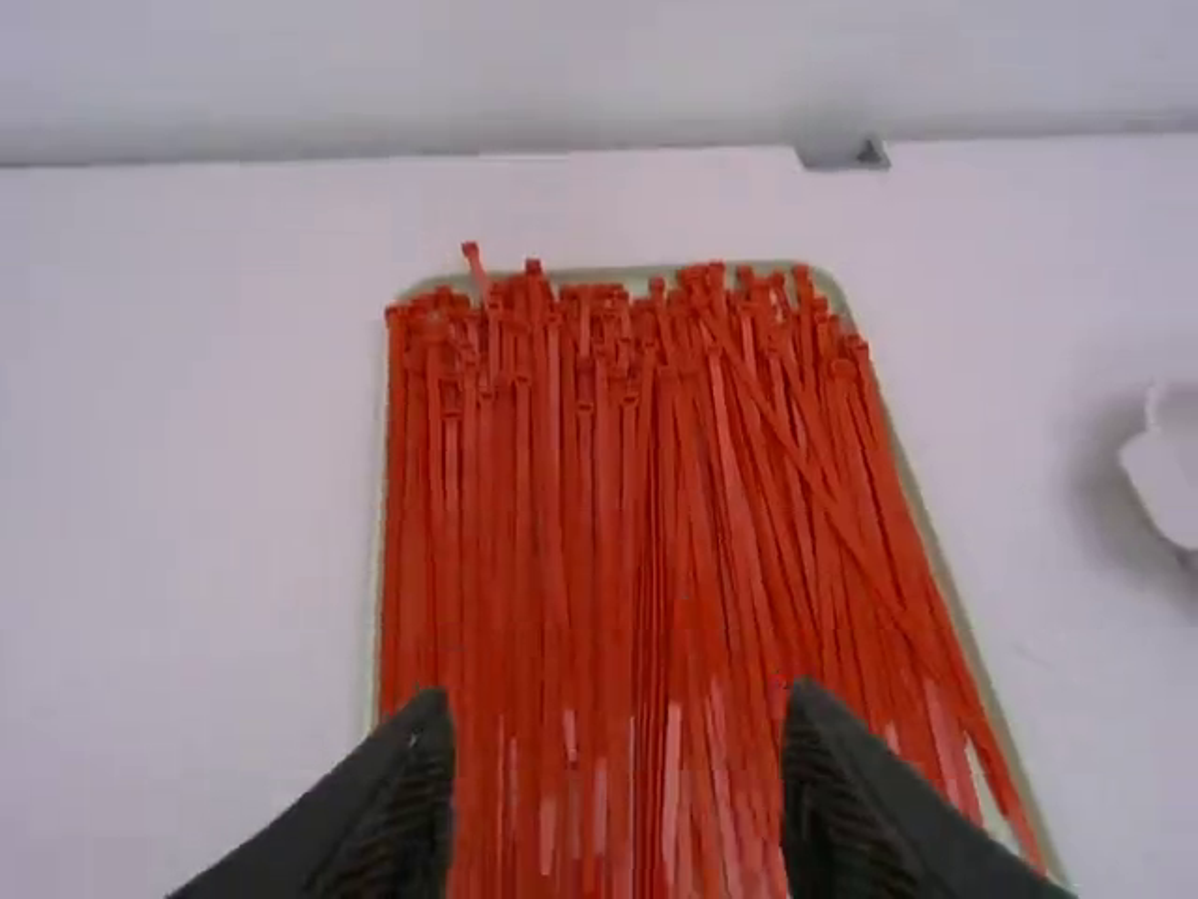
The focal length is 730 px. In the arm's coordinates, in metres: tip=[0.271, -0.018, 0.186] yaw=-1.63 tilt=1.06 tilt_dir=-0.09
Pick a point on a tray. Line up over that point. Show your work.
Tray: pixel (931, 544)
Spot straight below the gripper: (596, 873)
Error right in the image ≈ 0.160 m
Error up in the image ≈ 0.138 m
Image right, in the arm's axes = (cos(yaw), sin(yaw)) = (cos(-1.63), sin(-1.63)) = (-0.059, -0.998)
Image up, in the arm's axes = (-sin(yaw), cos(yaw)) = (0.998, -0.059)
Move = error right × image right + error up × image up = 0.160 × (-0.059, -0.998) + 0.138 × (0.998, -0.059) = (0.128, -0.168) m
Goal = tip + move = (0.271, -0.018) + (0.128, -0.168) = (0.399, -0.186) m
Distance to move = √(0.128² + (-0.168)²) = 0.211 m
Lined up before moving (within 0.02 m)? 0.211 ≥ 0.02, so no
